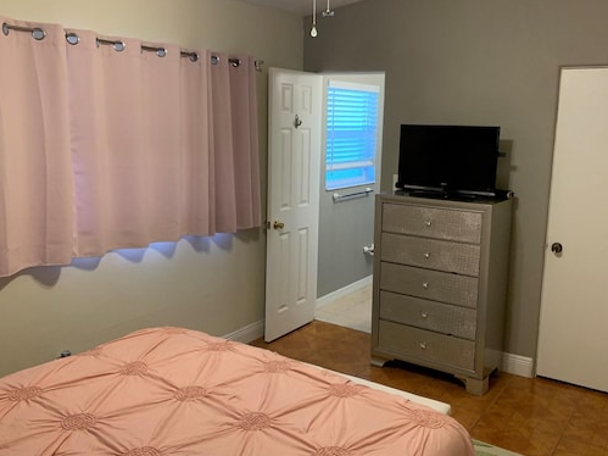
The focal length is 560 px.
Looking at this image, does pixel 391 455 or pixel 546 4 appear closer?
pixel 391 455

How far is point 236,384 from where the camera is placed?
2148 millimetres

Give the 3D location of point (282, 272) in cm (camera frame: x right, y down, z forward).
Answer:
(-17, 34, 430)

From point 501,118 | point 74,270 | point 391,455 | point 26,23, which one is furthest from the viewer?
point 501,118

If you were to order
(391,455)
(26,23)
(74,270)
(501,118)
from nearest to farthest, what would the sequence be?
(391,455), (26,23), (74,270), (501,118)

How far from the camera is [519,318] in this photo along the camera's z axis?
374 centimetres

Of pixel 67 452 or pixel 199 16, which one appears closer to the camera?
pixel 67 452

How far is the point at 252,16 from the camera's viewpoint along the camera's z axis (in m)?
3.88

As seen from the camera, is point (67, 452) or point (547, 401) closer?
point (67, 452)

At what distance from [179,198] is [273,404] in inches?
68.1

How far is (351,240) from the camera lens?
5422 mm

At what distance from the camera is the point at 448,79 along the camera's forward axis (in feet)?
12.5

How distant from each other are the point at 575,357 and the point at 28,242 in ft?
10.8

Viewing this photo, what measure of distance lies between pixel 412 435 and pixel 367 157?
400 cm

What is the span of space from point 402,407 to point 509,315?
2054 millimetres

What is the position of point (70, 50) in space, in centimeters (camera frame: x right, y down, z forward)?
(-114, -87, 275)

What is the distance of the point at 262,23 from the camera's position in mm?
3980

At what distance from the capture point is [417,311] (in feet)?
12.0

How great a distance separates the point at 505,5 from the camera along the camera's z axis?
3.54 m

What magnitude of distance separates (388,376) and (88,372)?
7.03 feet

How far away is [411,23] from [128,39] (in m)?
1.99

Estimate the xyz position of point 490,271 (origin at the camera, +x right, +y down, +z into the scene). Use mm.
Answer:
(1140, 264, 3387)

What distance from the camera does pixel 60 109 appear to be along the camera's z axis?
271 centimetres
